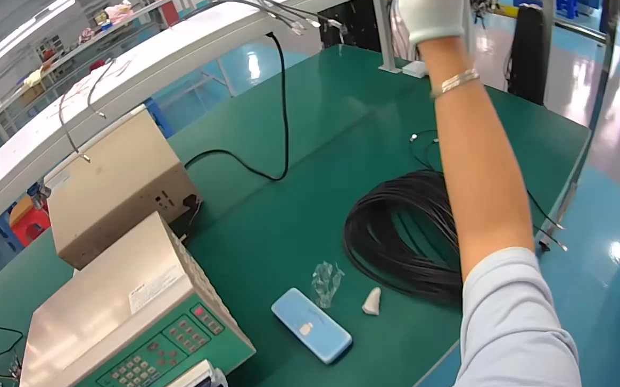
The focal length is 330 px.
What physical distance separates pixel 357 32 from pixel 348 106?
0.909m

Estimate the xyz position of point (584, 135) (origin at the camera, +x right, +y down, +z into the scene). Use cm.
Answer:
(94.8, -19.8, 81.3)

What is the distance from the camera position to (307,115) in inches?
40.49

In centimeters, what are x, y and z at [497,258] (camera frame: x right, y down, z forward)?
(17.2, 6.0, 26.0)

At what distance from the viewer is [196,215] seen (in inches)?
33.09

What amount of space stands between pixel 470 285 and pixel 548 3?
102.3cm

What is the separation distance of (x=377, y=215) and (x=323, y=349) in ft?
1.047

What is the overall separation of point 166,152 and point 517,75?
1.169m

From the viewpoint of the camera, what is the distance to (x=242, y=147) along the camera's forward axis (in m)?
1.002

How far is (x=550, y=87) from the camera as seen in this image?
12.291 ft

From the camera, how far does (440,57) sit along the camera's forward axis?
302 mm

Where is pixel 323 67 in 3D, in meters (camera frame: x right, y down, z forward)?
(0.059, -0.558, 1.366)

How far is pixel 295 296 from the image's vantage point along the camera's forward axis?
591 millimetres

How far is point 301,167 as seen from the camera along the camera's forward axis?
88.9 cm

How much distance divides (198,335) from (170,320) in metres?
0.052

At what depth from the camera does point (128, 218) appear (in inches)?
29.39

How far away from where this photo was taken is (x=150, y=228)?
580mm
